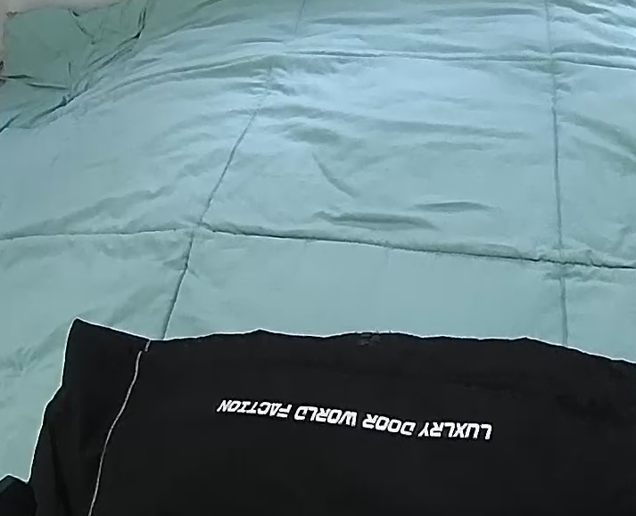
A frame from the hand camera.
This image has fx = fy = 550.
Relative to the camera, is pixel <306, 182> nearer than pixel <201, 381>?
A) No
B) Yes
A
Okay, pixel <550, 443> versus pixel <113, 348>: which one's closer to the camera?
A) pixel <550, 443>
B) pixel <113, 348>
A
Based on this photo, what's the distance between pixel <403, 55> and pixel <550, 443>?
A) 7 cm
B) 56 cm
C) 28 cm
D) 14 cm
B
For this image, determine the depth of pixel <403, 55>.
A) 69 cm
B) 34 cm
A
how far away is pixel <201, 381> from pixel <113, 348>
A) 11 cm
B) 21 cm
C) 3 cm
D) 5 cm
A
